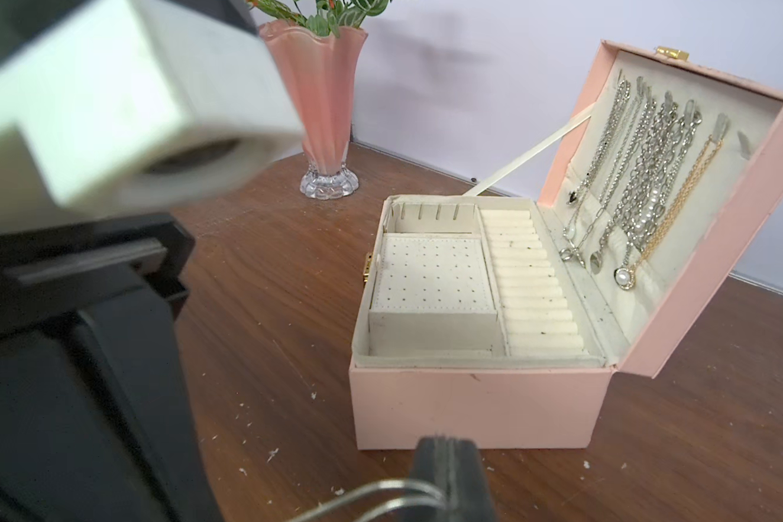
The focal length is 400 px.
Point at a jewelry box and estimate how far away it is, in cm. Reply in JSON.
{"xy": [495, 335], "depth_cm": 30.6}
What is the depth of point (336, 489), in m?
0.27
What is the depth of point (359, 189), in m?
0.68
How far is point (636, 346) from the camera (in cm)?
25.6
